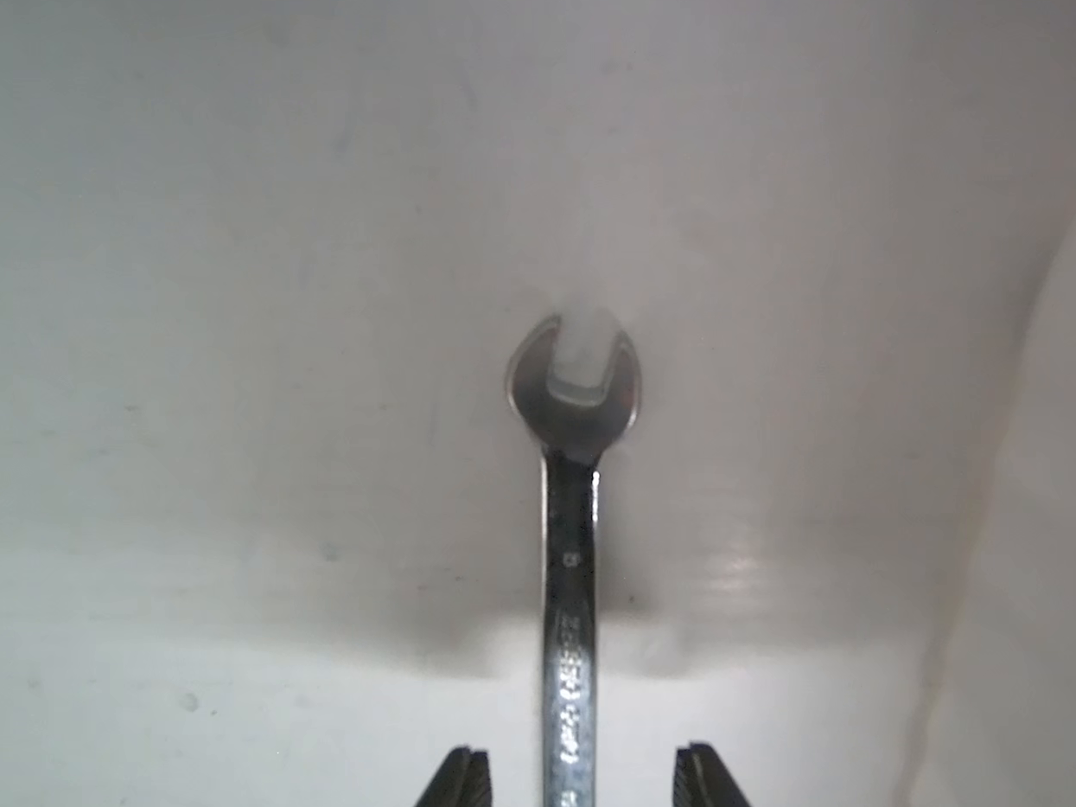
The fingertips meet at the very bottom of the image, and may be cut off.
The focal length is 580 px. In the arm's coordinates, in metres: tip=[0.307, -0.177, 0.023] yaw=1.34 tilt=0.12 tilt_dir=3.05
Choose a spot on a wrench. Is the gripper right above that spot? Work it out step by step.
Wrench: pixel (579, 419)
Going straight down, the gripper lands at: (588, 703)
Gap right in the image ≈ -0.001 m
Gap up in the image ≈ 0.053 m
Image right, in the arm's axes = (cos(yaw), sin(yaw)) = (cos(1.34), sin(1.34)) = (0.229, 0.973)
Image up, in the arm's axes = (-sin(yaw), cos(yaw)) = (-0.973, 0.229)
Move = gap right × image right + gap up × image up = -0.001 × (0.229, 0.973) + 0.053 × (-0.973, 0.229) = (-0.052, 0.011) m
Target = tip + move = (0.307, -0.177) + (-0.052, 0.011) = (0.255, -0.166) m
Distance to move = √((-0.052)² + 0.011²) = 0.053 m
Lined up (within 0.02 m)? 0.053 ≥ 0.02, so no
